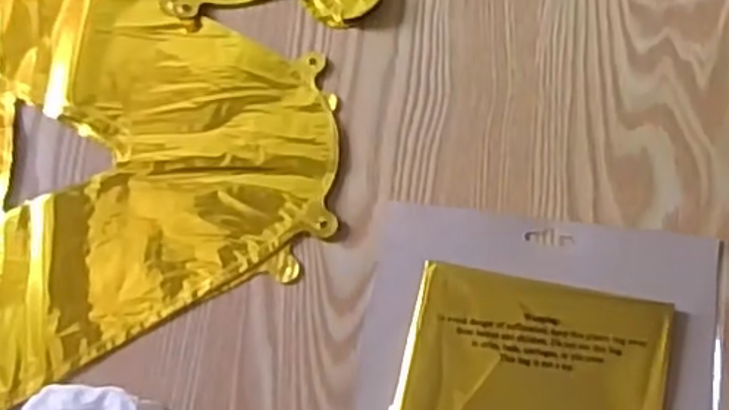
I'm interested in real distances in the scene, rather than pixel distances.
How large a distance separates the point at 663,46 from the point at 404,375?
262mm

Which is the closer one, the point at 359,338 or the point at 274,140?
the point at 359,338

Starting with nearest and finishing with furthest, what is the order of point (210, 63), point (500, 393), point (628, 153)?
point (500, 393) → point (628, 153) → point (210, 63)

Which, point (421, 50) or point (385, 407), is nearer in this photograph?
point (385, 407)

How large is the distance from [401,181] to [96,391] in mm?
205

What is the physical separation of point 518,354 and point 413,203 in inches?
4.33

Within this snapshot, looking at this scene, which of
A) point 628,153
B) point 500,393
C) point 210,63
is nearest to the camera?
point 500,393

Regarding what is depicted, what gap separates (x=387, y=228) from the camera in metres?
0.494

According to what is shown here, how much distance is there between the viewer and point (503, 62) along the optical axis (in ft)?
1.725

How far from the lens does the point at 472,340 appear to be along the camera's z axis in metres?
0.457

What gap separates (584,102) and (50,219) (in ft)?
1.080

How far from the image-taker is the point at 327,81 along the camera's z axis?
21.01 inches

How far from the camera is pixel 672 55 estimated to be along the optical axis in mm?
515

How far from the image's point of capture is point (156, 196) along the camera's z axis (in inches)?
20.44

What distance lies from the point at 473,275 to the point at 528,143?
0.092 meters

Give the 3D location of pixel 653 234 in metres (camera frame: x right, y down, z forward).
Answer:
(0.168, 0.017, 0.472)

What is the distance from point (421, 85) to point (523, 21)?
8.0 centimetres

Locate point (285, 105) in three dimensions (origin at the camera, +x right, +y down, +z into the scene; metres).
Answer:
(-0.047, -0.061, 0.528)

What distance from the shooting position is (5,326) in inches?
19.79

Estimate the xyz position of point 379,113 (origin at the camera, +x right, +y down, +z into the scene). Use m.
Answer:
(0.010, -0.056, 0.523)

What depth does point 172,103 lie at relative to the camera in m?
0.540

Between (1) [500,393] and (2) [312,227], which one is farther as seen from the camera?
(2) [312,227]

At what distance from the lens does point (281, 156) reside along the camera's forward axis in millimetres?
519
